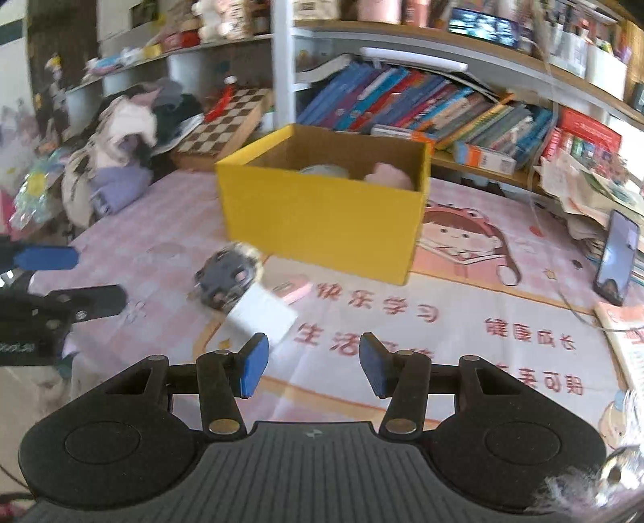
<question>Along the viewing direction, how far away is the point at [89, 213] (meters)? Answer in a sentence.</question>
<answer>Relative to the camera, the point at [89, 213] sits at a depth of 0.592 m.</answer>
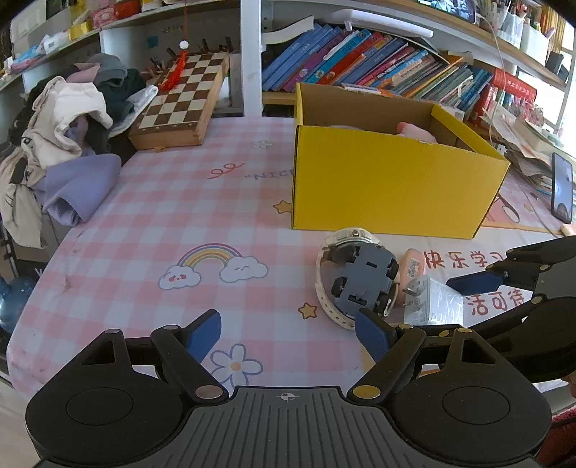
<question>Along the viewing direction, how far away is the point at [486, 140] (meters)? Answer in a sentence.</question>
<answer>Relative to the camera, the point at [486, 140] sits at a depth of 0.526 m.</answer>
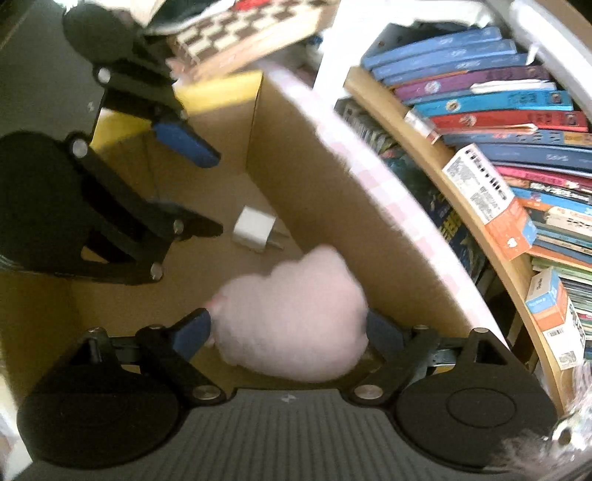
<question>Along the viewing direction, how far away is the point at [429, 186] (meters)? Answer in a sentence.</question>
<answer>Relative to the camera, the point at [429, 186] sits at a depth of 0.401 m.</answer>
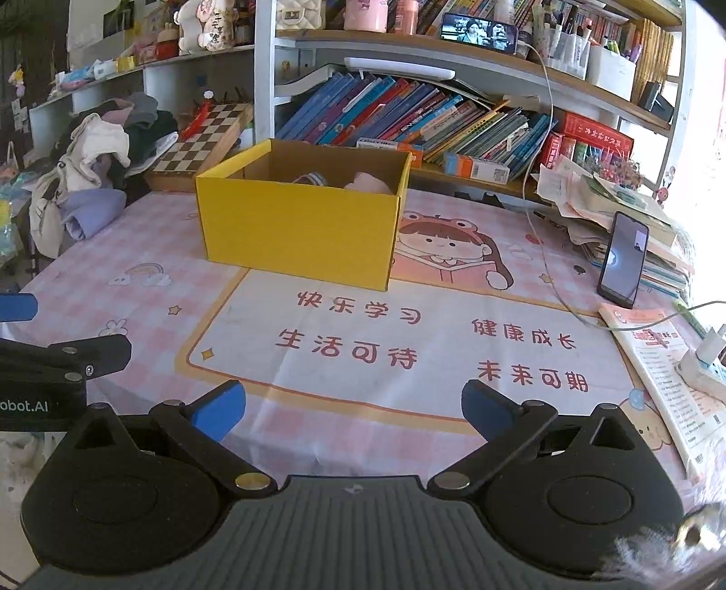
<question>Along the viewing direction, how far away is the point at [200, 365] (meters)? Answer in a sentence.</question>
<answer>Relative to the camera, the point at [200, 365] sits at a depth of 0.289 m.</answer>
